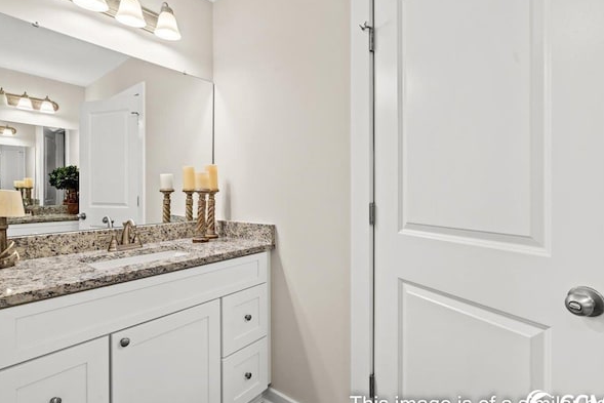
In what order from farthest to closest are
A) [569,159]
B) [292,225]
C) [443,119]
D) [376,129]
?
[292,225] > [376,129] > [443,119] > [569,159]

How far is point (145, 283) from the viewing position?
1.29 metres

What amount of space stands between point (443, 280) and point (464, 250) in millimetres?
127

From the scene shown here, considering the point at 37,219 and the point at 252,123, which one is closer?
the point at 37,219

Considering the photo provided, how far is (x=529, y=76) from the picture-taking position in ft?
2.86

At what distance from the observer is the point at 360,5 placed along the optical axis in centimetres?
135

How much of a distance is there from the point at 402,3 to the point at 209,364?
1.69 meters

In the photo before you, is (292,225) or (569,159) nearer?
(569,159)

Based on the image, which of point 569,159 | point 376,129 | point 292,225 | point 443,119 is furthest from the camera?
point 292,225

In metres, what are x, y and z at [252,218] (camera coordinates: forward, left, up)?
(1.91, 0.28, -0.10)

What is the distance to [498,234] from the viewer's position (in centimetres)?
95

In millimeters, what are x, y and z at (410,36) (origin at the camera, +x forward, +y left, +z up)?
(1167, -389, 591)

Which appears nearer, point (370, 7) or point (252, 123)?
point (370, 7)

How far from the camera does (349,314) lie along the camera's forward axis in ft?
4.91

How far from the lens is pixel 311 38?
1613 mm

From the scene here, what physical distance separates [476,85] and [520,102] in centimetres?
14

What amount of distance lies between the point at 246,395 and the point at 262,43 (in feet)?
6.15

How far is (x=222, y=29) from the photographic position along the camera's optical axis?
82.3 inches

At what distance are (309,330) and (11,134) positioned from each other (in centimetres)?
164

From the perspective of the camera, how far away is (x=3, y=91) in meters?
1.43

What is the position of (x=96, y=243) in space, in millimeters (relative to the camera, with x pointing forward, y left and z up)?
(1651, 1012, -207)

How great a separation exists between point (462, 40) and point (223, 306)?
1.43m

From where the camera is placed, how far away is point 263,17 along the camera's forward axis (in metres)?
1.84
